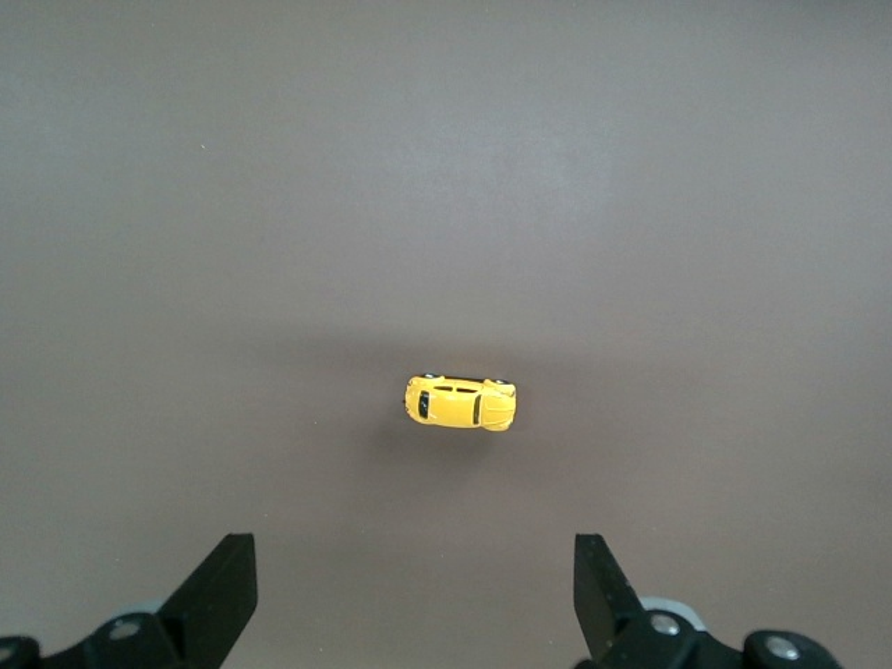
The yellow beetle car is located 33.4 cm from the end effector's fingertips.
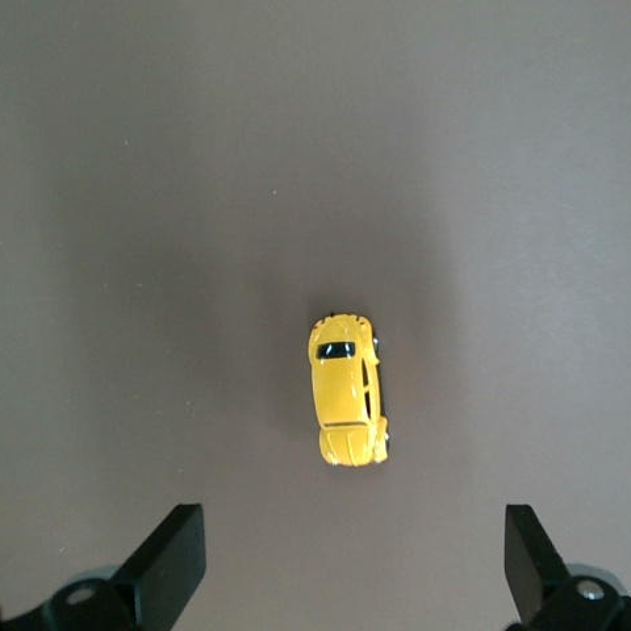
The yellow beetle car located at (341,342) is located 17.6 cm from the end effector's fingertips.
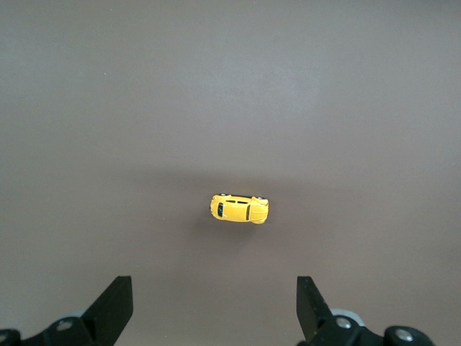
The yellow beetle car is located 33.0 cm from the end effector's fingertips.
